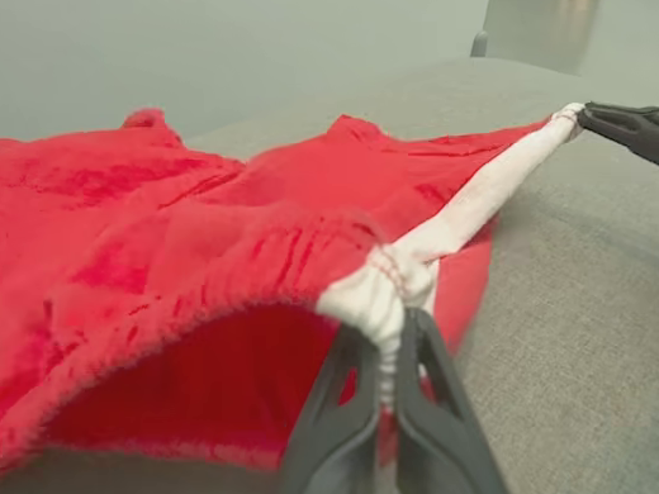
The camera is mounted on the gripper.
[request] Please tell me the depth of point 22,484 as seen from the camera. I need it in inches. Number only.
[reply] 7.1
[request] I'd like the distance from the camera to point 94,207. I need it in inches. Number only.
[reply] 11.2
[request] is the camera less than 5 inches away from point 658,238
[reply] No.
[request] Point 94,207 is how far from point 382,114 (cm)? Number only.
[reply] 24.3
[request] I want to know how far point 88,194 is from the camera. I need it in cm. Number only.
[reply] 29.4
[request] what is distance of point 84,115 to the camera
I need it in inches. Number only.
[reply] 26.9
